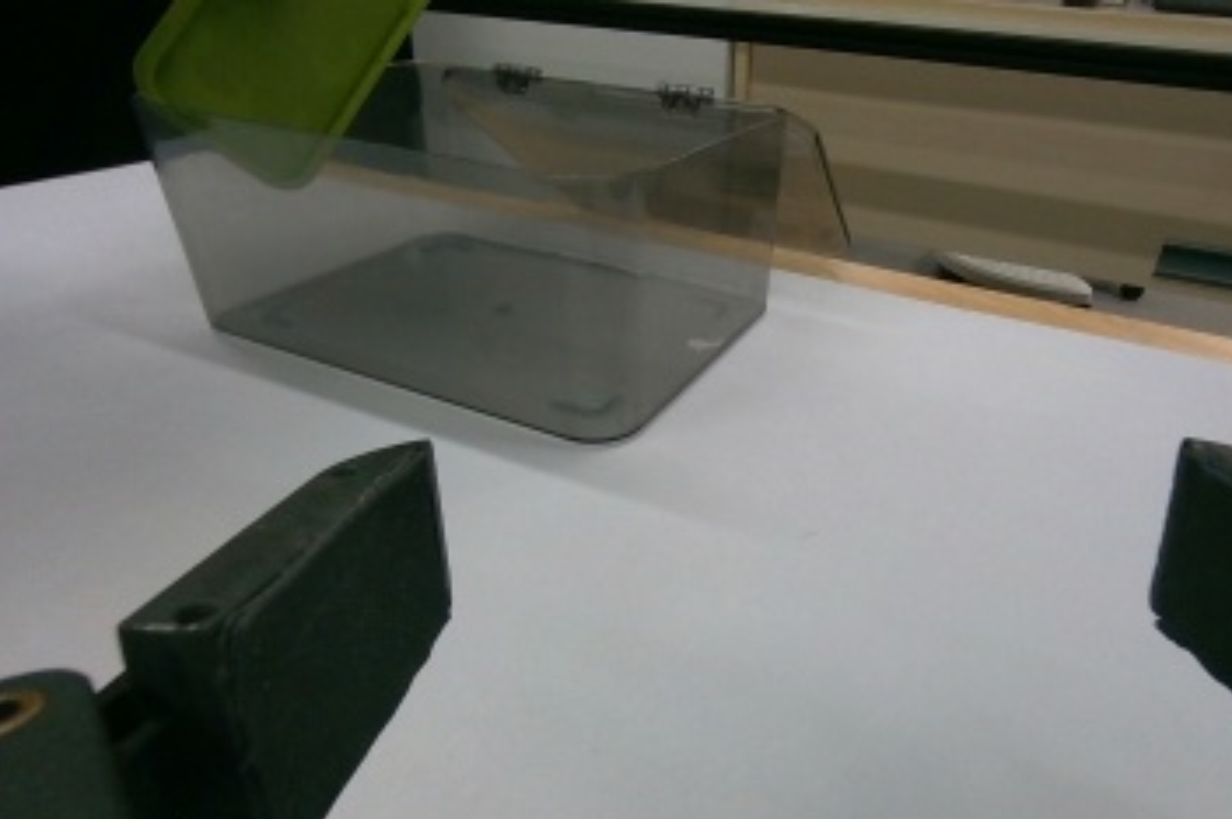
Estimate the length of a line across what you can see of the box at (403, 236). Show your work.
Real span ≈ 25.6 cm
Edge pixels: (170, 209), (768, 280)
Span in pixels = √((768 − 170)² + (280 − 209)²) = 602 px
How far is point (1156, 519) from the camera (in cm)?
26.4
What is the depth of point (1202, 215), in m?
1.22
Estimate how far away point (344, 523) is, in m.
0.07
